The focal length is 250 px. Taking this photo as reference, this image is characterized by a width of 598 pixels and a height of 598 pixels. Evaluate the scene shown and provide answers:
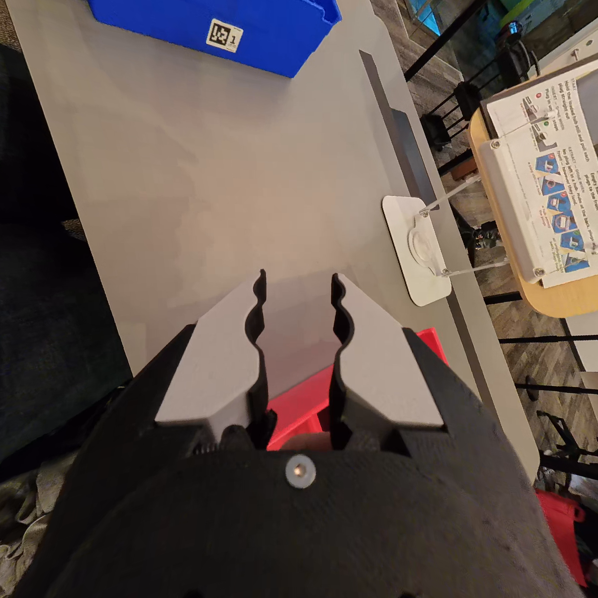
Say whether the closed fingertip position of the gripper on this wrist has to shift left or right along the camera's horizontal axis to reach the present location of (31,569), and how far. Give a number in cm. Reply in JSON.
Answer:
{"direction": "left", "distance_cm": 4.4}

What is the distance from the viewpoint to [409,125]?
2.044 ft

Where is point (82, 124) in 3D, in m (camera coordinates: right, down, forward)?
(-0.204, -0.164, 0.236)

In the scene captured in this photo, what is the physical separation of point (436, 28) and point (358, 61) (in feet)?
13.26

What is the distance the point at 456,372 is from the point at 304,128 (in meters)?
0.54

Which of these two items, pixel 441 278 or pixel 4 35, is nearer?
pixel 441 278

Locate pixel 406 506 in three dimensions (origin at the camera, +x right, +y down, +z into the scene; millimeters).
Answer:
(19, 37, 45)

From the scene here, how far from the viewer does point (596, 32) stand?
2.44 m

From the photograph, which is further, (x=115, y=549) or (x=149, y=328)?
(x=149, y=328)

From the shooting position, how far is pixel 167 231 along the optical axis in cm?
25.9

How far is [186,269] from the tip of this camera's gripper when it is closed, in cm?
16.2

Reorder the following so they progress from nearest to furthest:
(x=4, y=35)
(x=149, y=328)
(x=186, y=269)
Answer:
1. (x=149, y=328)
2. (x=186, y=269)
3. (x=4, y=35)

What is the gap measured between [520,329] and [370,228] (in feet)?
10.52

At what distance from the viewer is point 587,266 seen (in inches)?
13.89

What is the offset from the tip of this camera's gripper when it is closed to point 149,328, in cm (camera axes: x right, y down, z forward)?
(-14.0, 4.3, 8.0)

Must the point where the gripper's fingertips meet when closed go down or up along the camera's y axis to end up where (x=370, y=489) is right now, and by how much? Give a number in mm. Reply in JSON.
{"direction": "down", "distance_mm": 51}

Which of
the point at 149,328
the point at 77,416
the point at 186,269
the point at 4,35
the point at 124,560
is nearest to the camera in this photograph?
the point at 124,560

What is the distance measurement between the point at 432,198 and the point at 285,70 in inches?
16.77

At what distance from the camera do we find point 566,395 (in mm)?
3099

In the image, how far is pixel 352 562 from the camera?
0.128ft

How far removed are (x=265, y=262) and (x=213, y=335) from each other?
9.29 inches

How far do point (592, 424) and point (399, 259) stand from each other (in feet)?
16.93

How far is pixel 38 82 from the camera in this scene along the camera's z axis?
0.735 feet

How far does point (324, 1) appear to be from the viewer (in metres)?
0.34

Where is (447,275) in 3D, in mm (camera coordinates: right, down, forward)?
(302, -47, 512)

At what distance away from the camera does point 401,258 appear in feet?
1.57
